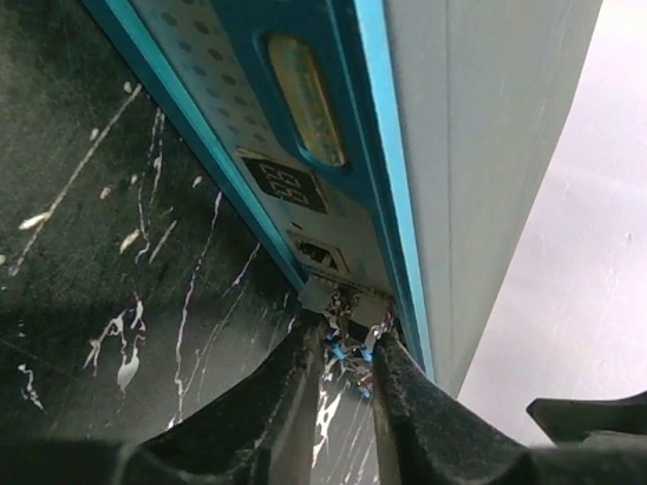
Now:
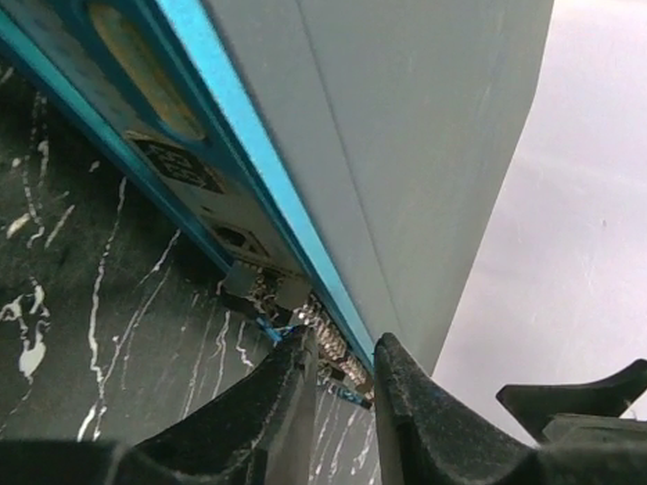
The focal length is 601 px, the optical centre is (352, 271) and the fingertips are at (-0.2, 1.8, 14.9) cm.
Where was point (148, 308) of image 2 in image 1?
[227, 321]
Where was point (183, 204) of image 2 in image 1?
[271, 219]
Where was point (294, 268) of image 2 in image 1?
[375, 285]
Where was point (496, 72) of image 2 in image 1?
[551, 88]
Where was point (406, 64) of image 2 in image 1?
[500, 87]
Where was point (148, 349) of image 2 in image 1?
[222, 362]
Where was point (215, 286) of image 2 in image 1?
[282, 299]
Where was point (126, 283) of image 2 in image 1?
[211, 297]
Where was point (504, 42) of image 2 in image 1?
[563, 60]
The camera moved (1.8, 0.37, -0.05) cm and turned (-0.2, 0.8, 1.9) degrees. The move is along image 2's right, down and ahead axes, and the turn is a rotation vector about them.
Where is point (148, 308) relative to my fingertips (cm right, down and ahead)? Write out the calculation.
In image 1: (227, 321)
Lens distortion: small
With the camera's turn undone = (227, 321) rotated by (0.2, -0.8, -1.9) degrees = (220, 323)
Parallax in x = 220 - 148 = 72 px
Pixels from centre = 220 - 352 = -132 px
Depth = (focal length * move right - pixels from centre * move ahead) / parallax = (601 * 1.8 - (-132) * (-0.05)) / 72 = (1081.8 - 6.6) / 72 = 1075.2 / 72 = 14.9 cm
Right of the camera = (x - centre x) * depth / focal length = (148 - 352) * 14.9 / 601 = -5.1 cm
Down from the camera = (y - centre y) * depth / focal length = (308 - 271) * 14.9 / 601 = 0.9 cm
From the fingertips = (right, down, depth) - fingertips = (-5.1, 0.9, 14.9) - (-0.2, 1.8, 14.9) = (-4.9, -0.9, 0.0) cm
Would closing now pinch that exact spot? maybe
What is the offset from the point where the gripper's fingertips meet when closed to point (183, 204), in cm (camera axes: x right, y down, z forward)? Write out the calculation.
In image 1: (271, 219)
Lens distortion: small
With the camera's turn undone = (271, 219) rotated by (0.2, -0.8, -1.9) degrees = (261, 220)
Parallax in x = 261 - 183 = 78 px
Pixels from centre = 261 - 352 = -91 px
Depth = (focal length * move right - pixels from centre * move ahead) / parallax = (601 * 1.8 - (-91) * (-0.05)) / 78 = (1081.8 - 4.55) / 78 = 1077.25 / 78 = 13.8 cm
Right of the camera = (x - centre x) * depth / focal length = (183 - 352) * 13.8 / 601 = -3.9 cm
Down from the camera = (y - centre y) * depth / focal length = (204 - 271) * 13.8 / 601 = -1.5 cm
From the fingertips = (right, down, depth) - fingertips = (-3.9, -1.5, 13.8) - (-0.2, 1.8, 14.9) = (-3.7, -3.3, -1.1) cm
Would closing now pinch that exact spot? no
